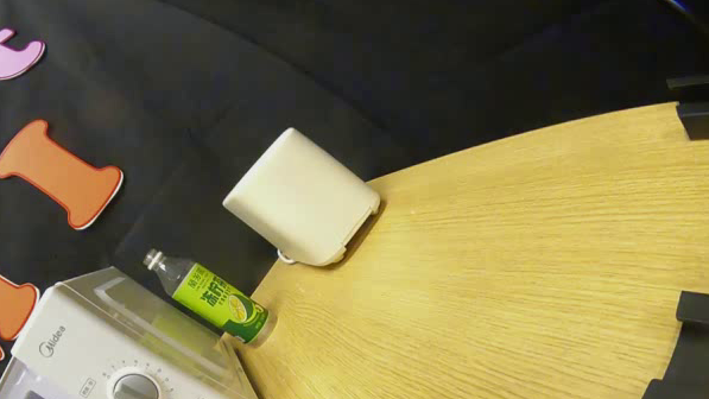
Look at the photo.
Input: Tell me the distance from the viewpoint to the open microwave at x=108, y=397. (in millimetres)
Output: 226 millimetres.
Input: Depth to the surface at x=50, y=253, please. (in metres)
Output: 0.596 metres.
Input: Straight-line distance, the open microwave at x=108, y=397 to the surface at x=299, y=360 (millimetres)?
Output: 203 millimetres.
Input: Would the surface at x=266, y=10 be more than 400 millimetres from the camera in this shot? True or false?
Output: True.
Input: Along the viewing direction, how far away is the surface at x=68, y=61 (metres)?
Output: 0.702 metres.
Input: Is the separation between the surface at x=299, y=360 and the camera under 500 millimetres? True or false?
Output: True.
